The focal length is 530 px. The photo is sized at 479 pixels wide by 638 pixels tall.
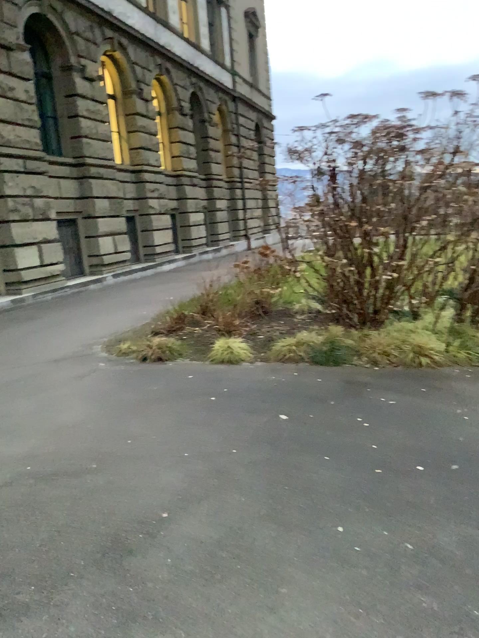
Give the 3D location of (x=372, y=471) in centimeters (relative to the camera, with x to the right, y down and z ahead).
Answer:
(79, 95, 316)

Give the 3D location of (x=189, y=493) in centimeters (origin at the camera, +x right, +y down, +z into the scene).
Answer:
(-28, 103, 301)

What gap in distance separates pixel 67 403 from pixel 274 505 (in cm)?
246

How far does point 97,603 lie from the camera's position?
2.20 metres

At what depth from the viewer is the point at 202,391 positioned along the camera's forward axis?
15.4 feet

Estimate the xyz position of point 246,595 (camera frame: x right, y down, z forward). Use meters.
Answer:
(0.04, 1.17, 2.18)

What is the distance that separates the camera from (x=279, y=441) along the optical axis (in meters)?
3.62

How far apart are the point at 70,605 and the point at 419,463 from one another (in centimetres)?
208

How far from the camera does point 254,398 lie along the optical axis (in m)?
4.44

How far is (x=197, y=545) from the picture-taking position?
2527 millimetres

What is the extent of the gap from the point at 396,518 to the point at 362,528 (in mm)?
206

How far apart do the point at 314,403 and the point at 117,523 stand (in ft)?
6.49

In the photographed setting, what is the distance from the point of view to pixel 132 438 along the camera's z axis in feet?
12.5

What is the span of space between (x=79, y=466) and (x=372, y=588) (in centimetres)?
201

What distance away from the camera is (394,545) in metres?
2.46

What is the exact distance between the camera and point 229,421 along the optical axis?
401 cm

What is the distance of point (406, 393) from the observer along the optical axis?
4348 mm
